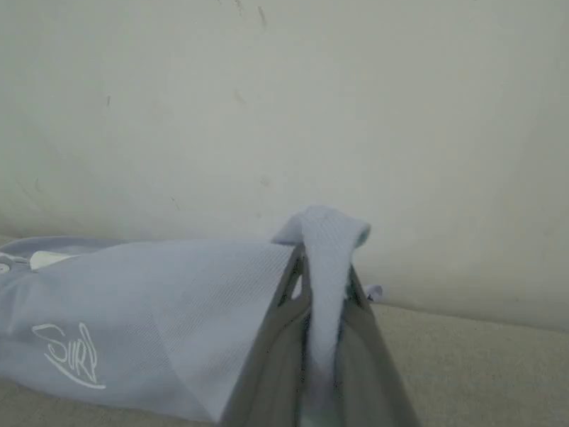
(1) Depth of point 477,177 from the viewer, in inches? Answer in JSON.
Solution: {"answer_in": 11.1}
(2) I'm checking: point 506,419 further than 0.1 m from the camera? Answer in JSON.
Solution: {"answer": true}
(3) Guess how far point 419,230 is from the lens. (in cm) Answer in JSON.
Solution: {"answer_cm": 33.8}
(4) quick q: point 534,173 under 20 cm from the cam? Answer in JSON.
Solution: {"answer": false}
